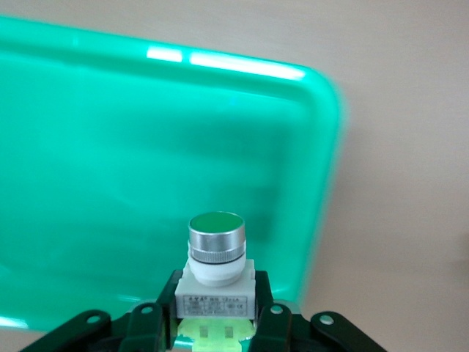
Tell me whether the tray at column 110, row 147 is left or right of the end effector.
Left
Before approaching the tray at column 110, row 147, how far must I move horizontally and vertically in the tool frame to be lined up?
Left by 9.9 centimeters / up by 8.3 centimeters
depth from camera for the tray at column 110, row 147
24.3 centimeters
